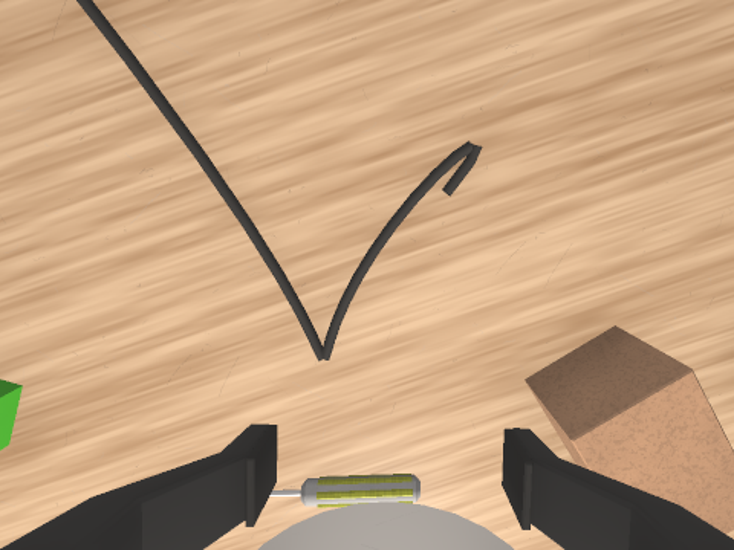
Next, the distance between the screwdriver at x=357, y=489 and the box at x=646, y=427. (Unit: millimeters) Estimated: 159 mm.
What's the distance to the screwdriver at x=357, y=489 from the camera position? (Unit: millimeters) Approximately 245 mm.
Camera distance of the box at x=646, y=427? (Unit: millimeters) Its depth is about 178 mm.
What distance is there between the spot at x=305, y=245 and the spot at x=430, y=344? (Unit: millimeters) About 92 mm.
Which is closer: the spot at x=35, y=142, the spot at x=707, y=454? The spot at x=707, y=454, I think.
